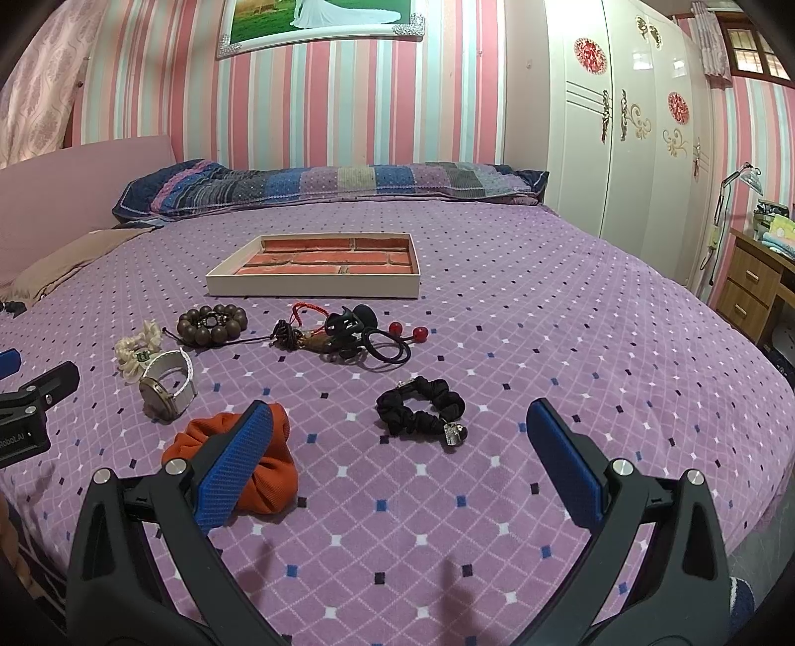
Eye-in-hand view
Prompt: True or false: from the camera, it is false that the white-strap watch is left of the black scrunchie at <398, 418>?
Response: false

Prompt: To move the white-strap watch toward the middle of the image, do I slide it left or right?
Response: right

